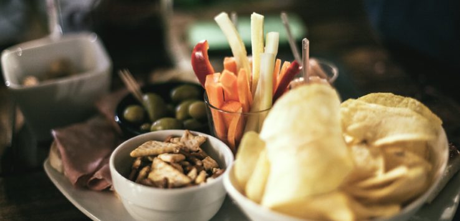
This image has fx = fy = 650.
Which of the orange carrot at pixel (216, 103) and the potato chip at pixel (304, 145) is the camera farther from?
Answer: The orange carrot
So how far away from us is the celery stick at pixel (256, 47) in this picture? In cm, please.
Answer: Approximately 54.1 centimeters
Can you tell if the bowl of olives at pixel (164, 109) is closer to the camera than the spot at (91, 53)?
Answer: Yes
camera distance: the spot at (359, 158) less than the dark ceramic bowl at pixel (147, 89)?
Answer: Yes
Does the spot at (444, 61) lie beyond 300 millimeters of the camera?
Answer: Yes
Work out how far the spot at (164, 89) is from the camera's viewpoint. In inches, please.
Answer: Approximately 26.1 inches
